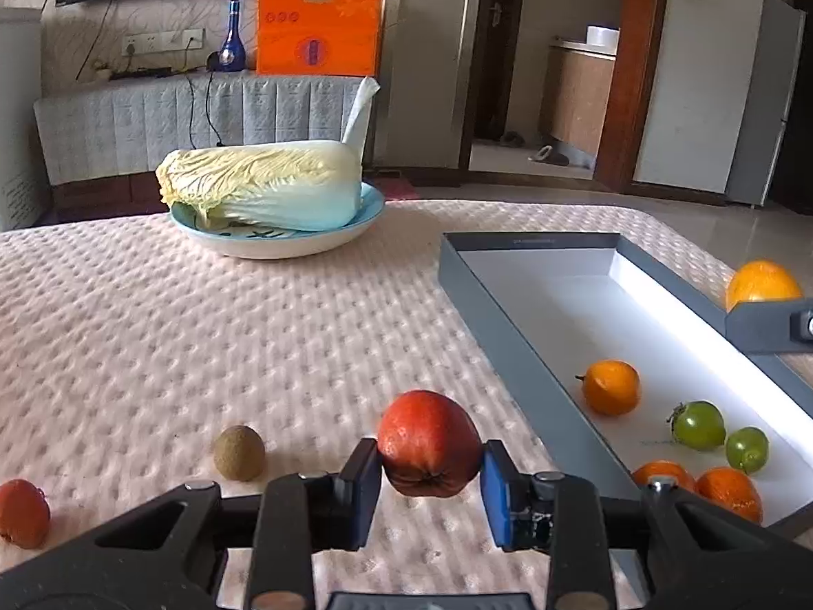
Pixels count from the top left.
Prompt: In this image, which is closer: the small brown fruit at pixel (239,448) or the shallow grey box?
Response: small brown fruit

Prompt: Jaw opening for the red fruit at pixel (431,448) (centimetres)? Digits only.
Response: 3.0

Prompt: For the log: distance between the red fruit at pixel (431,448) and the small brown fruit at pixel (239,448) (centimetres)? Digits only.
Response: 11.7

